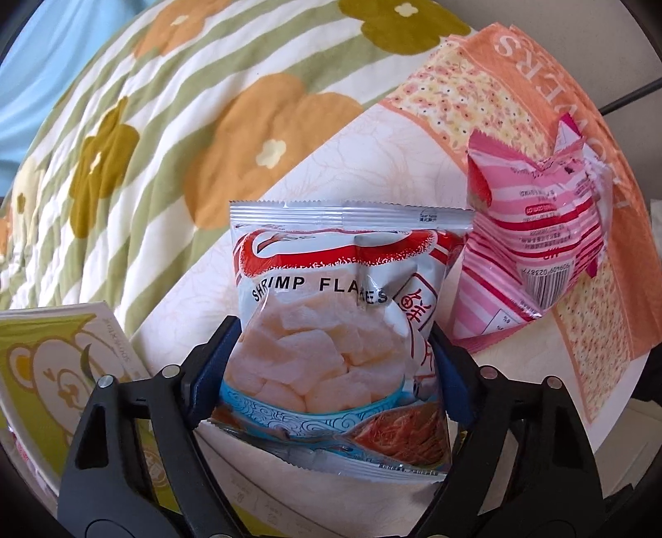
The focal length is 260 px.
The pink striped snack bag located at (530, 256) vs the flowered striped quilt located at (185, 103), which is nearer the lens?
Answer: pink striped snack bag
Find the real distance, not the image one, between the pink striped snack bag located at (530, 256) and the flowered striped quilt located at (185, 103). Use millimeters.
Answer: 536
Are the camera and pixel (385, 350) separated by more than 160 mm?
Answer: No
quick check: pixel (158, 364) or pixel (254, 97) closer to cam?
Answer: pixel (158, 364)
